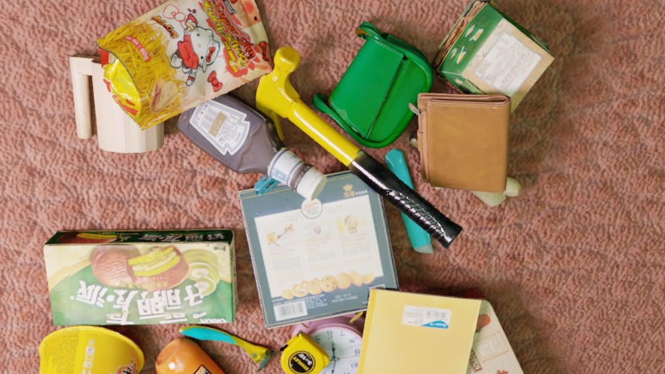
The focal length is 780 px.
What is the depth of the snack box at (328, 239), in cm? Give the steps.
Edges: (327, 174), (354, 313)
Actual span ~ 18.2 cm
Apparent span = sqrt((354 - 327)**2 + (313 - 174)**2) = 142 px
Distance = focal length * actual span / apparent span = 780 * 18.2 / 142 = 100.0 cm
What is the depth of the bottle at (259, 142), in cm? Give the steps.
Edges: (190, 109), (317, 197)
Actual span ~ 18.8 cm
Apparent span = sqrt((317 - 190)**2 + (197 - 109)**2) = 155 px
Distance = focal length * actual span / apparent span = 780 * 18.8 / 155 = 94.6 cm
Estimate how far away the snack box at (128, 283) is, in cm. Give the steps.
Edges: (47, 278), (237, 275)
Actual span ~ 24.8 cm
Apparent span = sqrt((237 - 47)**2 + (278 - 275)**2) = 190 px
Distance = focal length * actual span / apparent span = 780 * 24.8 / 190 = 101.8 cm
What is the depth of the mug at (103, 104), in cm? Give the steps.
Edges: (69, 57), (159, 147)
Actual span ~ 15.5 cm
Apparent span = sqrt((159 - 69)**2 + (147 - 57)**2) = 127 px
Distance = focal length * actual span / apparent span = 780 * 15.5 / 127 = 95.2 cm
